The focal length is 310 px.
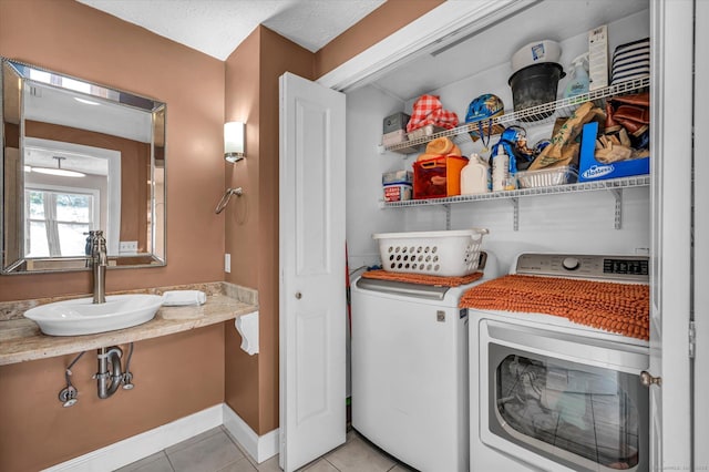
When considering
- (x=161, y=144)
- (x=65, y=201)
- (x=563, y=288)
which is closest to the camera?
(x=563, y=288)

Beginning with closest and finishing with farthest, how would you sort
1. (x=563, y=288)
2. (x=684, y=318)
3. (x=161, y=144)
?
(x=684, y=318) < (x=563, y=288) < (x=161, y=144)

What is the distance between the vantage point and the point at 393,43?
1580 mm

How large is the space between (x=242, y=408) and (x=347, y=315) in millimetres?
861

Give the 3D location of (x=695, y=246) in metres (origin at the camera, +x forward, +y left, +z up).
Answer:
(0.58, -0.64, -0.02)

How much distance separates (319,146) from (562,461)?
6.03ft

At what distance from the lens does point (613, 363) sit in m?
1.09

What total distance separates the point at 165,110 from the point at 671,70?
2260mm

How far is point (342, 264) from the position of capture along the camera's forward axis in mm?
1952

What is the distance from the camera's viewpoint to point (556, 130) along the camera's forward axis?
5.50 ft

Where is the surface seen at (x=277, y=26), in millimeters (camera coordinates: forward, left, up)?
(1807, 447, 1220)

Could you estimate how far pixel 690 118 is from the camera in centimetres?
59

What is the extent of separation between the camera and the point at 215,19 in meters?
1.76

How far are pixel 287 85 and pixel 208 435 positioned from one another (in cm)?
220

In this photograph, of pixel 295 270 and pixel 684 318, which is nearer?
pixel 684 318

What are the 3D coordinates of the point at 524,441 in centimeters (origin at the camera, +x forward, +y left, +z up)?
(131, -72, -87)

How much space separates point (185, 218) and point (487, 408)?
6.58 ft

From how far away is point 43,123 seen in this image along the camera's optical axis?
61.7 inches

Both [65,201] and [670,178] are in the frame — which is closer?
[670,178]

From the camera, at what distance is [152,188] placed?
188 centimetres

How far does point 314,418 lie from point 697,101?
6.44 ft

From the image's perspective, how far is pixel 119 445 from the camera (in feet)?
5.65

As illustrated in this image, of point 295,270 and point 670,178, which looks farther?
point 295,270
